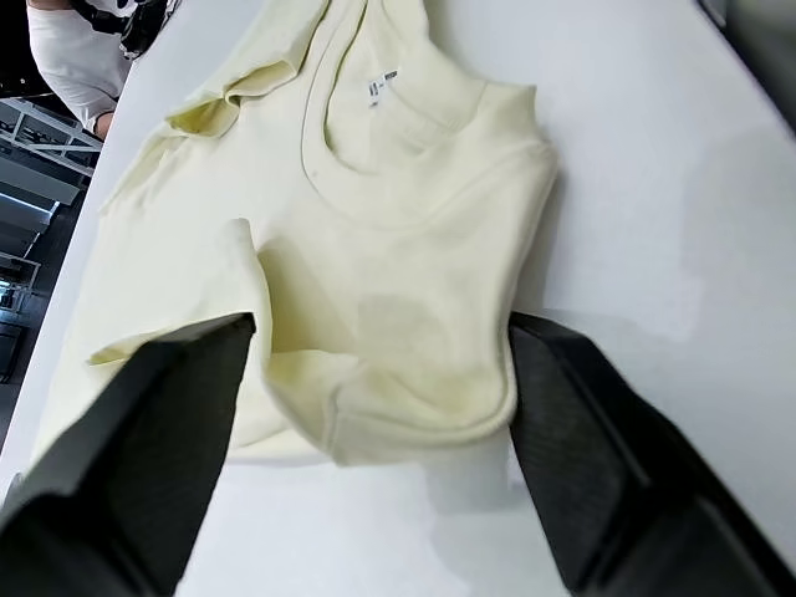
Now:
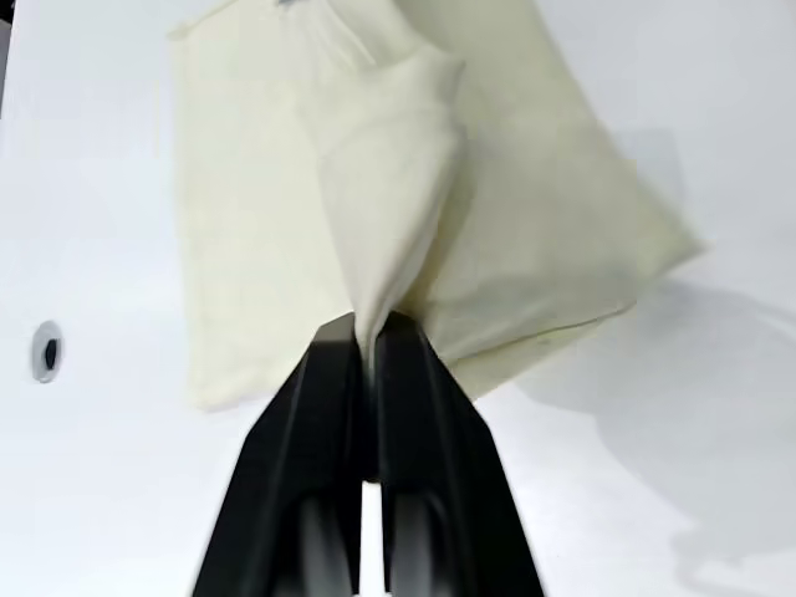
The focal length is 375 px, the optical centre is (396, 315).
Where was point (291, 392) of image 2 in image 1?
on the gripper
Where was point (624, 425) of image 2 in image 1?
out of view
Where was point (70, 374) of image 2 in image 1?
out of view
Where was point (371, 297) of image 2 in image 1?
moved
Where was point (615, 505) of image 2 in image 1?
out of view
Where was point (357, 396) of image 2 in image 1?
on the gripper
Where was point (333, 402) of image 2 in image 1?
on the gripper
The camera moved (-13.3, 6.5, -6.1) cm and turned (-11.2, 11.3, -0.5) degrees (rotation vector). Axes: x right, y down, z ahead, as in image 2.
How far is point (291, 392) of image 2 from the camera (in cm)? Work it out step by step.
In image 1: it moves with the camera, so can't triangulate
Depth by eye: about 6.7 cm
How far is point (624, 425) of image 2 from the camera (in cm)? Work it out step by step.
In image 1: out of view, so can't triangulate
Depth by eye: about 15.0 cm
